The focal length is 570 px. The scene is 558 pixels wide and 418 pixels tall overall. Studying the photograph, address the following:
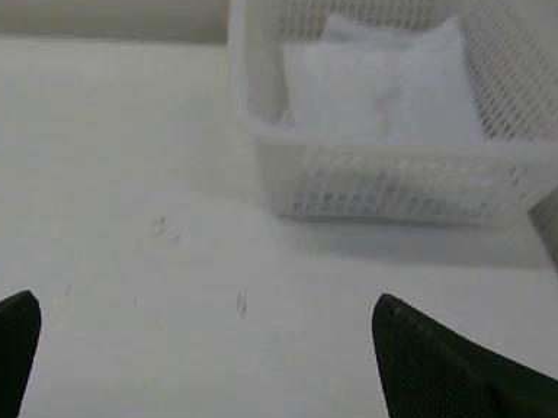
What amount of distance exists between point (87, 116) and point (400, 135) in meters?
0.283

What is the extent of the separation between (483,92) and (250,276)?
30.8 cm

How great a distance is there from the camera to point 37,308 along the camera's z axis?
0.473 feet

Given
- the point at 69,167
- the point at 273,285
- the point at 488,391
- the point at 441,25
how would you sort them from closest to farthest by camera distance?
the point at 488,391, the point at 273,285, the point at 69,167, the point at 441,25

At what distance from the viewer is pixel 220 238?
16.52 inches

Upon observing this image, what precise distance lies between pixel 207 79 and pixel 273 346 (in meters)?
0.323

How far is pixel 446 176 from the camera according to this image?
394mm

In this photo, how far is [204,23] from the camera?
0.664 meters

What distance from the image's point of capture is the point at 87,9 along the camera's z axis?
0.641 metres

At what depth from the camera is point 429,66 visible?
0.599 m

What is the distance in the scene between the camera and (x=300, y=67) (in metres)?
0.585

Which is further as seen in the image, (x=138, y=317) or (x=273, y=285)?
(x=273, y=285)

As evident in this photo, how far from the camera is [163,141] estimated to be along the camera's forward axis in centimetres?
50.0

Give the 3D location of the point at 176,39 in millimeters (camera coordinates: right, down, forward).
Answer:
(-122, -200, 674)

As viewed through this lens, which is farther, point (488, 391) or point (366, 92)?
point (366, 92)

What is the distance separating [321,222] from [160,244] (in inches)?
4.88

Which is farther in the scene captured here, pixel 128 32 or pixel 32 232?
pixel 128 32

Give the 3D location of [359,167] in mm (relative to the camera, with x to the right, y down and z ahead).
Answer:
(52, -27, 382)

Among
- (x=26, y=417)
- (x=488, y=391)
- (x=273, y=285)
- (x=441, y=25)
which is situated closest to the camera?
(x=488, y=391)

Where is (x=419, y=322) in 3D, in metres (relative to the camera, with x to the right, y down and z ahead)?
(0.029, 0.024, 0.122)

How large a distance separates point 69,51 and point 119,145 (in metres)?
0.183

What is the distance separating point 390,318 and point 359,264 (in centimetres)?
28.2

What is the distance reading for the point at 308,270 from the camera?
40.5cm
